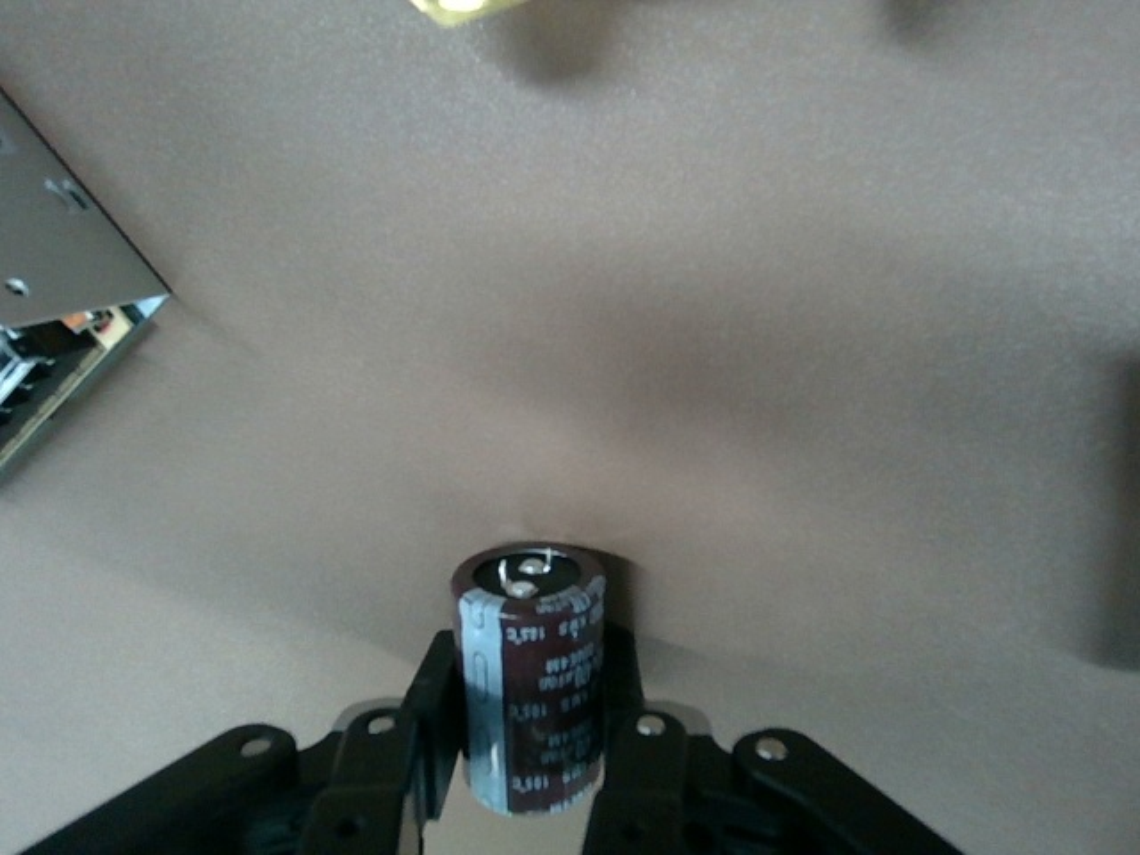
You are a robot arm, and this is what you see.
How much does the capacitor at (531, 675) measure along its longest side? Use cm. 5.3 cm.
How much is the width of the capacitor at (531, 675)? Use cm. 2.7 cm.
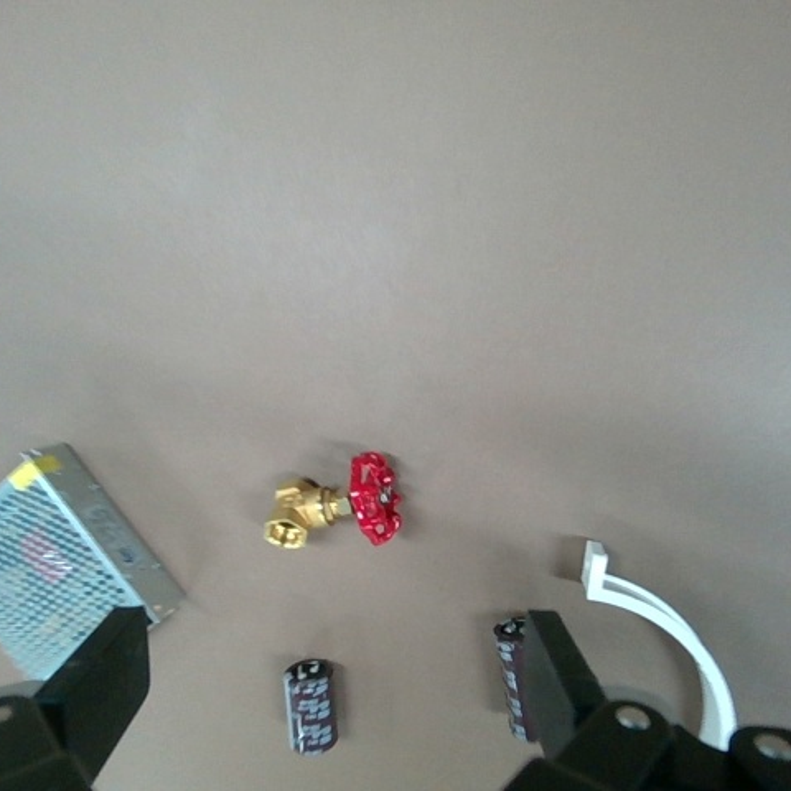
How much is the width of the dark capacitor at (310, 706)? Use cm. 2.9 cm.
